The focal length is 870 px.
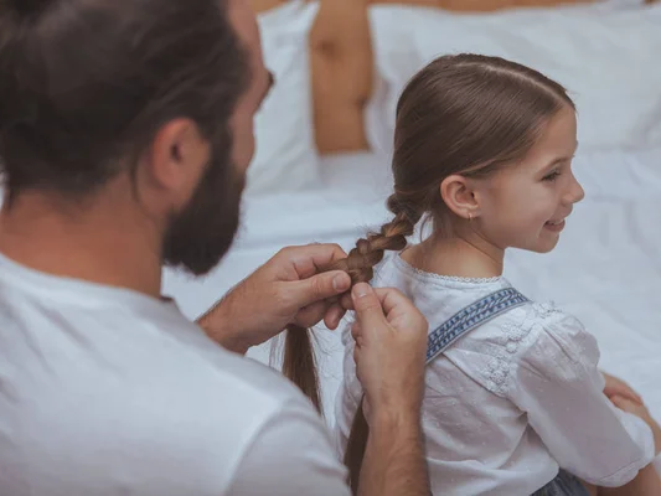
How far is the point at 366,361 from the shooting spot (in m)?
0.94

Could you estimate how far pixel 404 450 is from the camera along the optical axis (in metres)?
0.89

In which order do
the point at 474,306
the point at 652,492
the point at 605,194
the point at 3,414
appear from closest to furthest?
the point at 3,414
the point at 474,306
the point at 652,492
the point at 605,194

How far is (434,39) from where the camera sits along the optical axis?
7.38 ft

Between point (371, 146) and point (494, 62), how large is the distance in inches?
56.7

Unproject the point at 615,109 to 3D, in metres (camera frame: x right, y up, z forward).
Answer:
(0.73, 0.35, 2.21)

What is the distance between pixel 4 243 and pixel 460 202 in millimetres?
506

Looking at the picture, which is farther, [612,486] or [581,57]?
[581,57]

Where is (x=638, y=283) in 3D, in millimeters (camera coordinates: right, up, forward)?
(606, -70, 1710)

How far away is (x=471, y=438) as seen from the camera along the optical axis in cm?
104

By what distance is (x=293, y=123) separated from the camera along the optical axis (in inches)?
85.9

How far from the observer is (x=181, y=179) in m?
0.79

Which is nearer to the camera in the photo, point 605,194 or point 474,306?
point 474,306

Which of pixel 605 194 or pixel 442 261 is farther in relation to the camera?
pixel 605 194

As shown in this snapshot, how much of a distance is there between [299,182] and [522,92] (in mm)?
1192

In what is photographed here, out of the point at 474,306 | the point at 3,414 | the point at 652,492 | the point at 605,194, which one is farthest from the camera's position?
the point at 605,194

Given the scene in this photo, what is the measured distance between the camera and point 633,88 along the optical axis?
2226 mm

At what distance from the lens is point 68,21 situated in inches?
28.9

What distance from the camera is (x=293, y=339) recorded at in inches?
45.6

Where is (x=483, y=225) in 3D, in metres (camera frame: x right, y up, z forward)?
(0.18, 0.03, 1.04)

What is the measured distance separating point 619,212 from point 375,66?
81cm

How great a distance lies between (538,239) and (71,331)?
591 millimetres

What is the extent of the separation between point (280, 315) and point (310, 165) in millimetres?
1155
